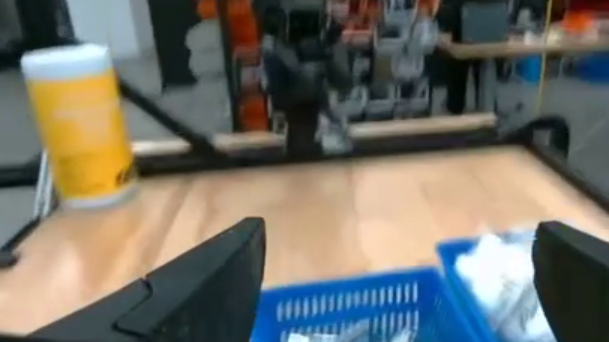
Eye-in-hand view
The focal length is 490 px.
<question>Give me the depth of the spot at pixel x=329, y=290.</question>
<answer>~39.3cm</answer>
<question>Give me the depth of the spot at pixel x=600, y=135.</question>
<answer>~318.1cm</answer>
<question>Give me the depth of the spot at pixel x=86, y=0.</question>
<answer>~492.7cm</answer>
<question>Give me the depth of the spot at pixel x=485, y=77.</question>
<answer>~269.1cm</answer>
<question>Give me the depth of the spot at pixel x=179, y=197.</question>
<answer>~71.7cm</answer>
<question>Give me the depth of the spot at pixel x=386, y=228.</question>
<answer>~57.7cm</answer>
